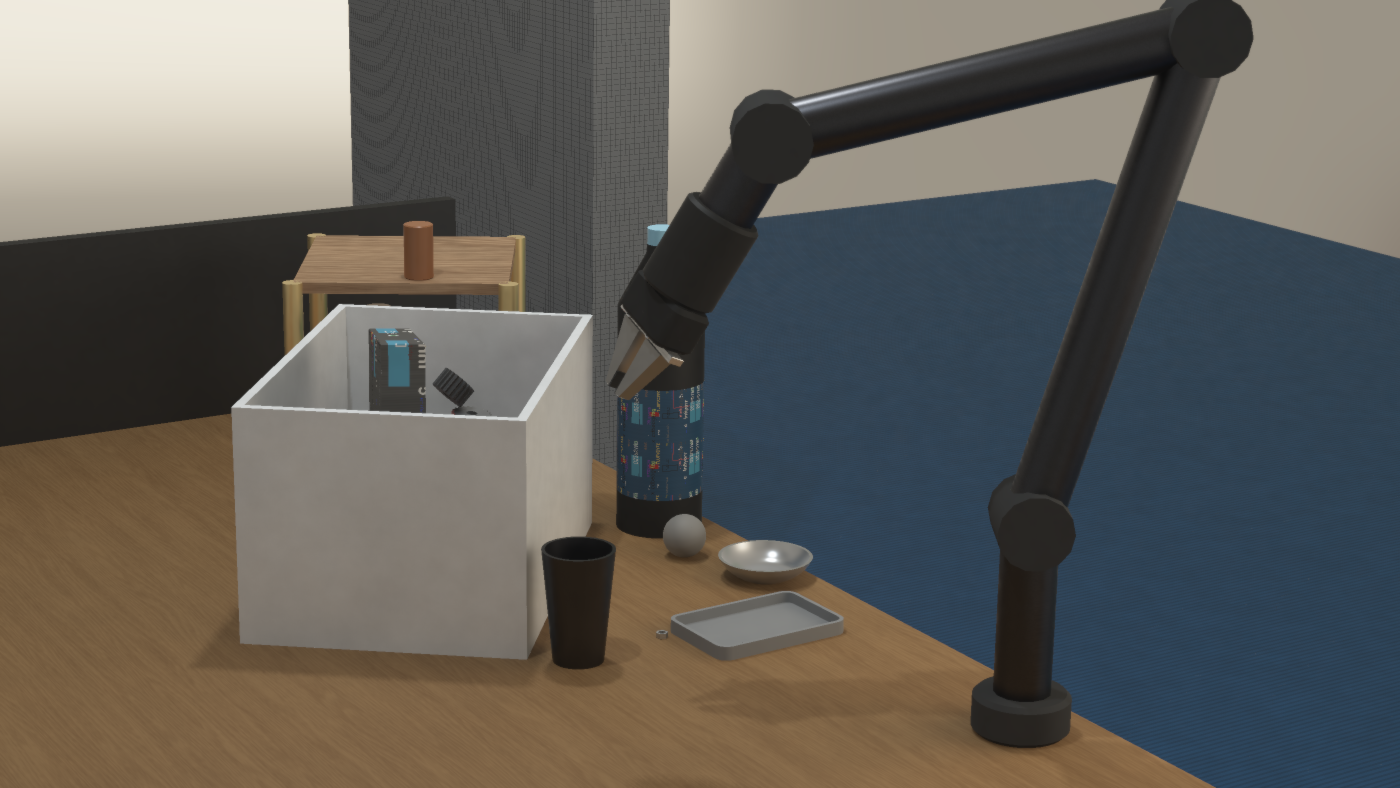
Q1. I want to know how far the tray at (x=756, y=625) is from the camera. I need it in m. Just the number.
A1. 2.32

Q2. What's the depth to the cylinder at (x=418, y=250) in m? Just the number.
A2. 2.61

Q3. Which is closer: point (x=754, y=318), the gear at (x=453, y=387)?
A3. gear at (x=453, y=387)

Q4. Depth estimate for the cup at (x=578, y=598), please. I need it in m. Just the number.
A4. 2.19

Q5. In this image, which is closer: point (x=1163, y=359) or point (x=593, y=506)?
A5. point (x=593, y=506)

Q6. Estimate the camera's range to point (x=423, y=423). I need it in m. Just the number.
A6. 2.19

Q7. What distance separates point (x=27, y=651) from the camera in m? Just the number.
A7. 2.24

